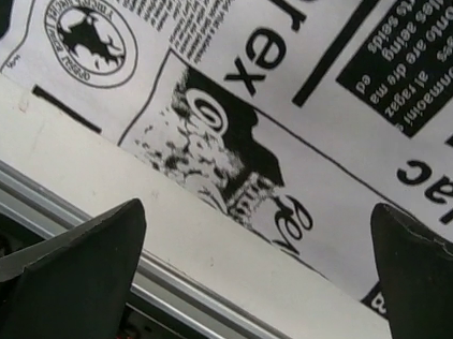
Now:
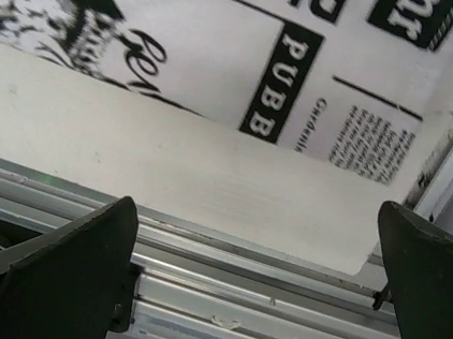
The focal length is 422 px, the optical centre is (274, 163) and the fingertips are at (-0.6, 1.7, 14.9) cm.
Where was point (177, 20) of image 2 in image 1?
[332, 202]
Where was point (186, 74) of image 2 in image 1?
[325, 245]
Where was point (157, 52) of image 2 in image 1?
[305, 219]
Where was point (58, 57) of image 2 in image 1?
[216, 203]
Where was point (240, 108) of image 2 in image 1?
[367, 286]
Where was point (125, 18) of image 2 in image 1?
[284, 186]
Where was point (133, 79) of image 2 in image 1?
[278, 239]
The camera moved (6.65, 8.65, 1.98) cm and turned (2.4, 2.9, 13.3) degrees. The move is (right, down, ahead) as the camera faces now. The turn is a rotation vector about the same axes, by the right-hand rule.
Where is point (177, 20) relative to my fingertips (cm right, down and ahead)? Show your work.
Same point in image 1: (332, 202)
Lens distortion: small
With the camera's turn undone = (332, 202) rotated by (-2.4, -2.9, -13.3) degrees = (320, 208)
Parallax in y = 208 - 20 = 188 px
Pixels from centre = 208 - 163 = 45 px
Depth = (focal length × move down - pixels from centre × move ahead) / parallax = (422 × 8.65 - 45 × 1.98) / 188 = (3650.3 - 89.1) / 188 = 3561.2 / 188 = 18.9 cm
Right of the camera = (x - centre x) × depth / focal length = (177 - 274) × 18.9 / 422 = -4.3 cm
Down from the camera = (y - centre y) × depth / focal length = (20 - 163) × 18.9 / 422 = -6.4 cm
Offset = (right, down, depth) - fingertips = (-4.3, -6.4, 18.9) - (-0.6, 1.7, 14.9) = (-3.7, -8.1, 4.0) cm
Between the fingers? no
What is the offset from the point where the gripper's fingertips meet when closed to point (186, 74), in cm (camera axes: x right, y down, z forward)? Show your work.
Same point in image 1: (325, 245)
Lens distortion: small
With the camera's turn undone = (325, 245) rotated by (-2.4, -2.9, -13.3) degrees = (324, 251)
Parallax in y = 251 - 74 = 177 px
Pixels from centre = 251 - 163 = 88 px
Depth = (focal length × move down - pixels from centre × move ahead) / parallax = (422 × 8.65 - 88 × 1.98) / 177 = (3650.3 - 174.24) / 177 = 3476.06 / 177 = 19.6 cm
Right of the camera = (x - centre x) × depth / focal length = (186 - 274) × 19.6 / 422 = -4.1 cm
Down from the camera = (y - centre y) × depth / focal length = (74 - 163) × 19.6 / 422 = -4.1 cm
Offset = (right, down, depth) - fingertips = (-4.1, -4.1, 19.6) - (-0.6, 1.7, 14.9) = (-3.5, -5.8, 4.7) cm
Between the fingers? no
